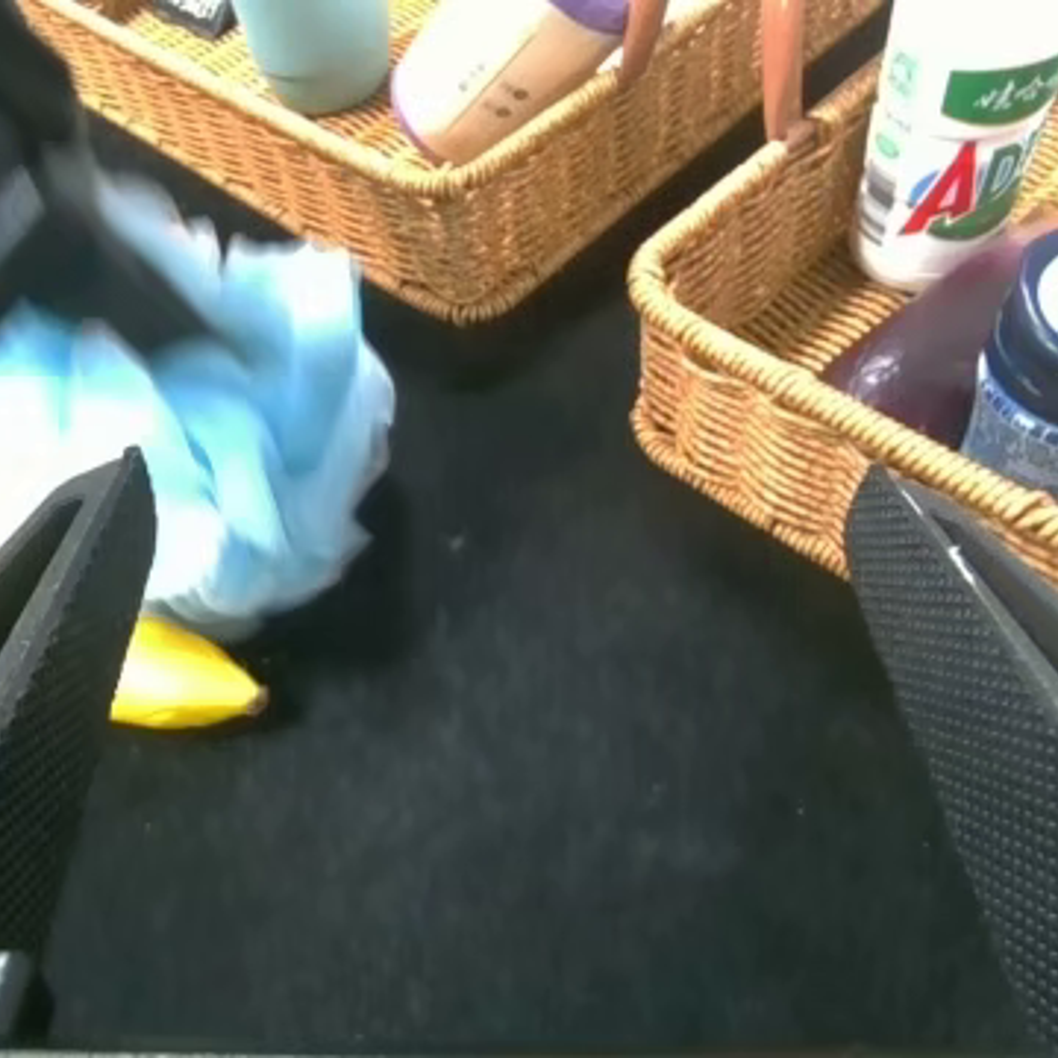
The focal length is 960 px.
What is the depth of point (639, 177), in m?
0.40
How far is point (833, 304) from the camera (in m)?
0.35
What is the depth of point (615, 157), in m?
0.38
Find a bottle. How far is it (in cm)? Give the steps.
Location: (980, 54)
Edge pixels: (871, 120), (1033, 151)
Size in pixels = sqrt((1033 - 871)^2 + (151 - 120)^2) = 165 px
Physical size ≈ 4.9 cm
Depth = focal length * physical size / size in pixels = 960 * 4.9 / 165 = 28.5 cm
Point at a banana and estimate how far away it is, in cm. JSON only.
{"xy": [183, 689], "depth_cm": 29.0}
